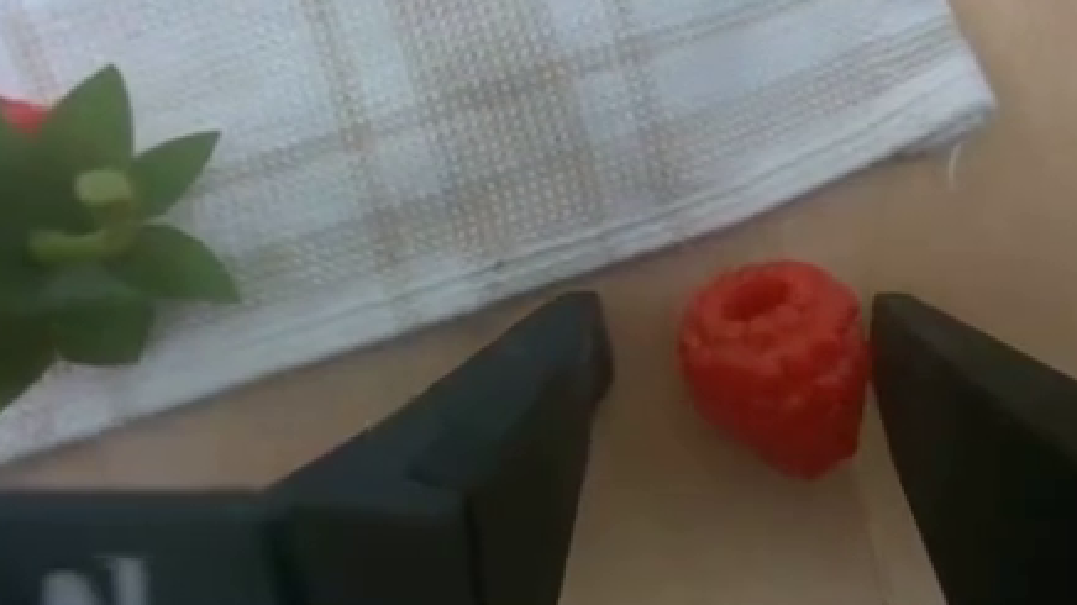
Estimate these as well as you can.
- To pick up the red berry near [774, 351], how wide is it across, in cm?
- 2.3cm
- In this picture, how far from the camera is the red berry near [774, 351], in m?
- 0.095m
